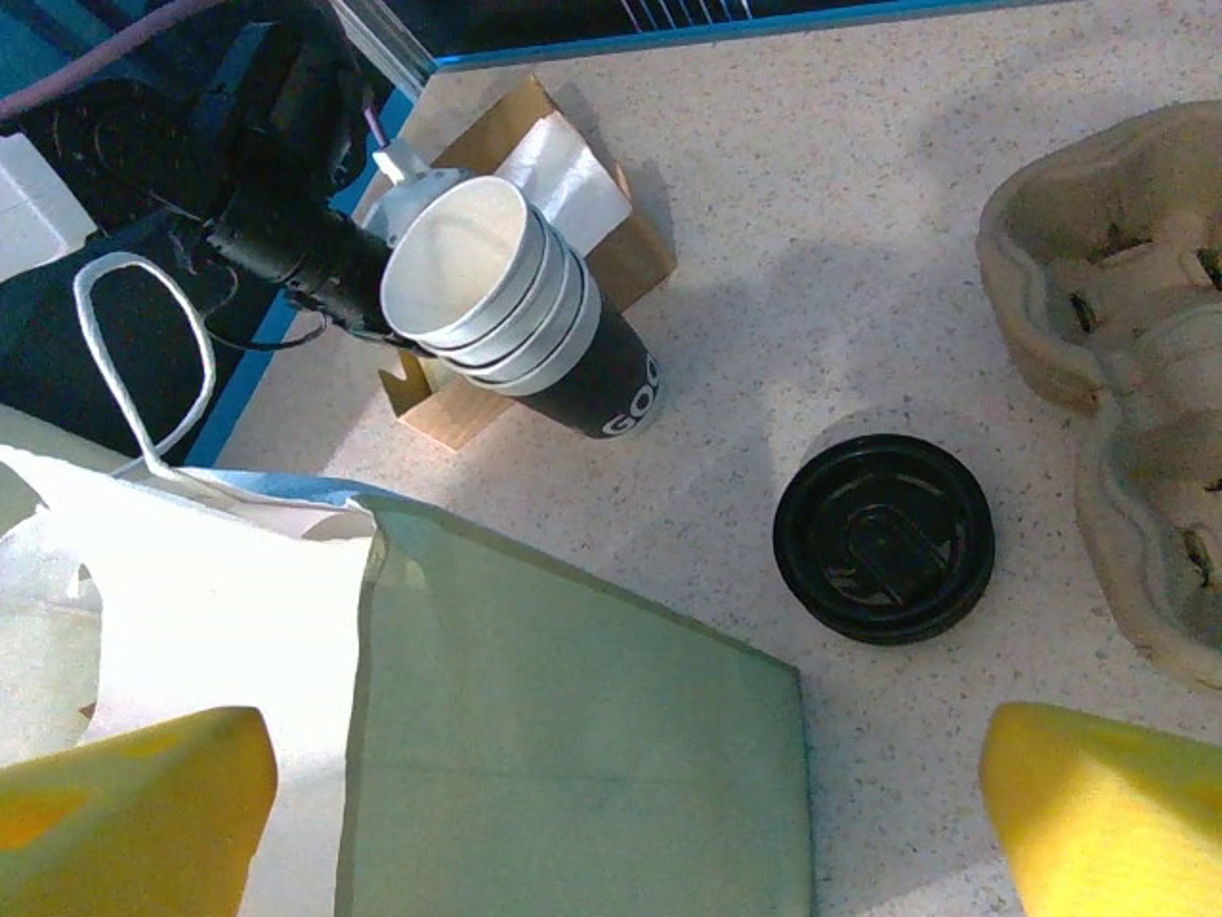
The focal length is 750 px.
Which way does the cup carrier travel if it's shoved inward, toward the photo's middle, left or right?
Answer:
Left
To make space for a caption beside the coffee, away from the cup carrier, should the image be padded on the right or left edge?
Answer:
Left
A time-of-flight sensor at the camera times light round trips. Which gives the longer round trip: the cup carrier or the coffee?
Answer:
The coffee
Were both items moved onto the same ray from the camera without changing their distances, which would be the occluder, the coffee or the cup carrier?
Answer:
The cup carrier
